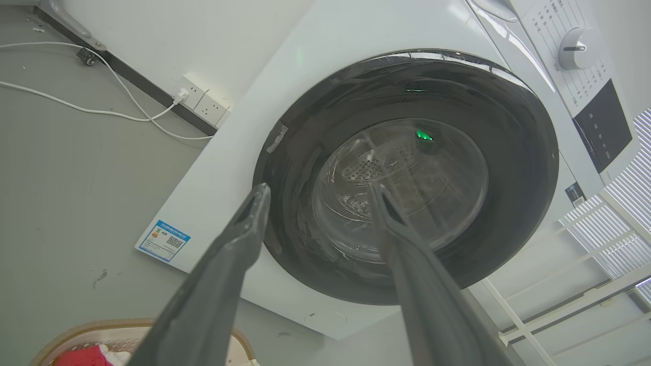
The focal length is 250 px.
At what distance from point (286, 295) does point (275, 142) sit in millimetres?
433

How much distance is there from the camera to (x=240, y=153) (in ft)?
1.303

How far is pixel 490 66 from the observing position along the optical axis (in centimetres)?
31.6

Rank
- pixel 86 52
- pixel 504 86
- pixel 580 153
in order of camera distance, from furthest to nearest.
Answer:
pixel 86 52 → pixel 580 153 → pixel 504 86

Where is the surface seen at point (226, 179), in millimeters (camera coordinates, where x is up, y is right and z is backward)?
(-7, -166, -424)

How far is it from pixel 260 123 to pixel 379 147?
0.654 feet

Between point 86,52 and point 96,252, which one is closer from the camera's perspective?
point 96,252

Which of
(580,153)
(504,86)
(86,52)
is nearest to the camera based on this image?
(504,86)

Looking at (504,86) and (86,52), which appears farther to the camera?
(86,52)

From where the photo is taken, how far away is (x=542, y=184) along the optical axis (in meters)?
0.391

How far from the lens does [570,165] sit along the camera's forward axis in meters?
0.466

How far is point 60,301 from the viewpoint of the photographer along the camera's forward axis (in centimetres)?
40.7

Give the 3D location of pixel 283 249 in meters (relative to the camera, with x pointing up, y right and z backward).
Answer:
(-0.139, -0.076, -0.464)

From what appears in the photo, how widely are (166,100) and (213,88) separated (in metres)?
0.208

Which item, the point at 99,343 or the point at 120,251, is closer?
the point at 99,343

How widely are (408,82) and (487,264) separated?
0.387m

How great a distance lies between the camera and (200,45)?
2.862ft

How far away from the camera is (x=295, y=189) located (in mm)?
411

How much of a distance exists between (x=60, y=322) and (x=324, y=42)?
0.616 metres

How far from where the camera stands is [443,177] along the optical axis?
1.505ft

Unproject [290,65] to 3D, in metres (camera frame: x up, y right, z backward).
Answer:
(0.146, -0.044, -0.330)

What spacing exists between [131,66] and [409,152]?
1.060 meters

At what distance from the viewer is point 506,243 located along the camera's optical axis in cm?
44.4
